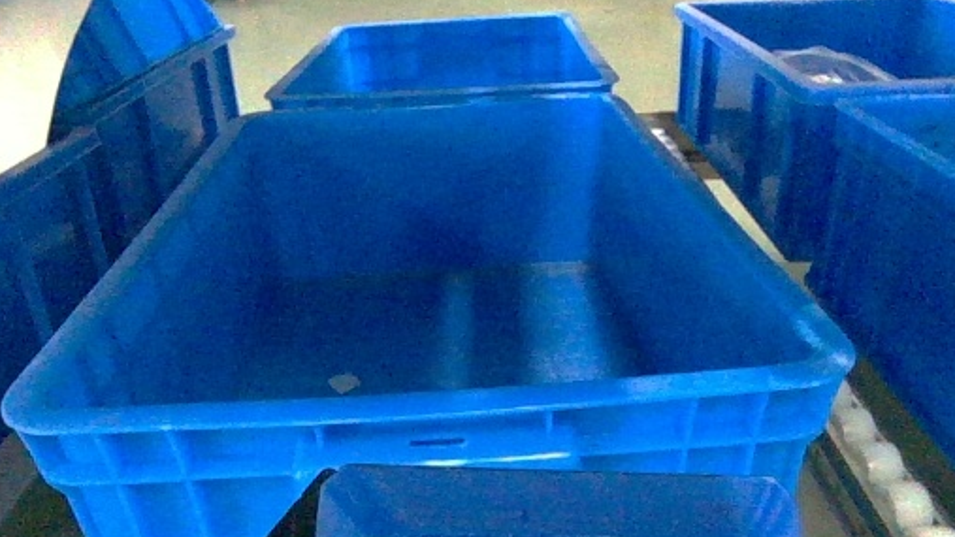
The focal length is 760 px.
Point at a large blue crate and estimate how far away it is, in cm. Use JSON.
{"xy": [475, 262], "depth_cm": 71.0}
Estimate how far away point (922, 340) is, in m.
0.497
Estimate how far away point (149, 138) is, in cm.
78.2
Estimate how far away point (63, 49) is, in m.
0.582
